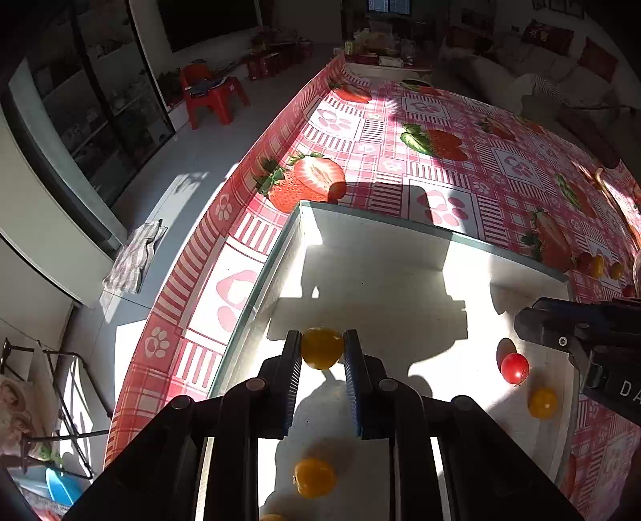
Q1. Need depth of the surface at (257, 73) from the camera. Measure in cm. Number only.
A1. 205

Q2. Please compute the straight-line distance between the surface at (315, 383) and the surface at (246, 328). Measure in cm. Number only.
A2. 5

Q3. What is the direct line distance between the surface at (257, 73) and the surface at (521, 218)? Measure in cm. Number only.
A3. 304

